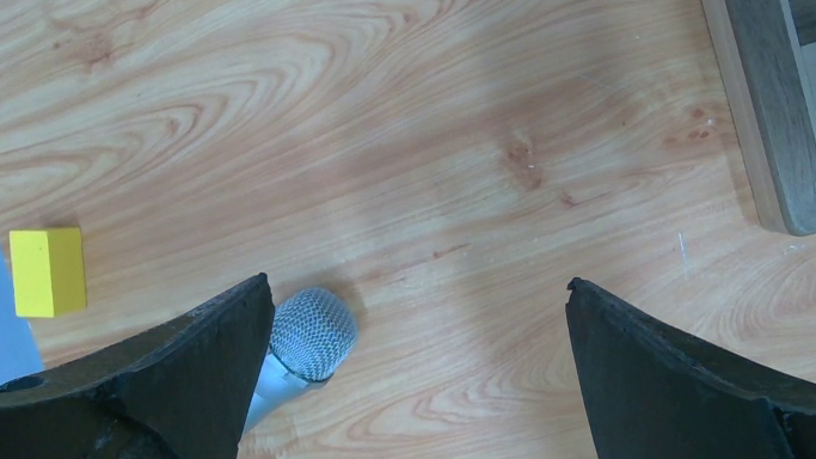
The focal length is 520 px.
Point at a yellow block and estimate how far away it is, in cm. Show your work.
Position in the image: (47, 254)
Opposite edges: (44, 229), (51, 316)
Apparent span = sqrt((51 - 44)^2 + (316 - 229)^2) = 87 px
True span: about 5.0 cm
Distance = focal length * true span / apparent span = 520 * 5.0 / 87 = 29.9 cm
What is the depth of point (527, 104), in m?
0.27
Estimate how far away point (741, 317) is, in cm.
26.8
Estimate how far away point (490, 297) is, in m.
0.28
